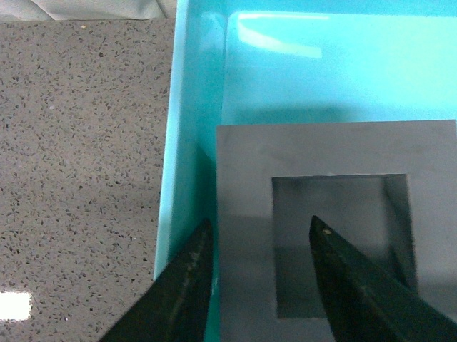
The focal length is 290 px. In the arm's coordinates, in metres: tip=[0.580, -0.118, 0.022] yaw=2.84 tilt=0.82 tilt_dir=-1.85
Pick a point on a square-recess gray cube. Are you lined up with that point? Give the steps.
Square-recess gray cube: pixel (378, 179)
Where the gripper would land, going straight down: (256, 226)
Offset right in the image ≈ 0.048 m
Offset up in the image ≈ 0.018 m
Image right, in the arm's axes = (cos(yaw), sin(yaw)) = (cos(2.84), sin(2.84)) = (-0.955, 0.297)
Image up, in the arm's axes = (-sin(yaw), cos(yaw)) = (-0.297, -0.955)
Move = offset right * image right + offset up * image up = 0.048 * (-0.955, 0.297) + 0.018 * (-0.297, -0.955) = (-0.051, -0.003) m
New position = tip + move = (0.580, -0.118) + (-0.051, -0.003) = (0.529, -0.121) m
Length of the move = sqrt((-0.051)^2 + (-0.003)^2) = 0.051 m
Lined up (within 0.02 m)? 0.051 >= 0.02, so no
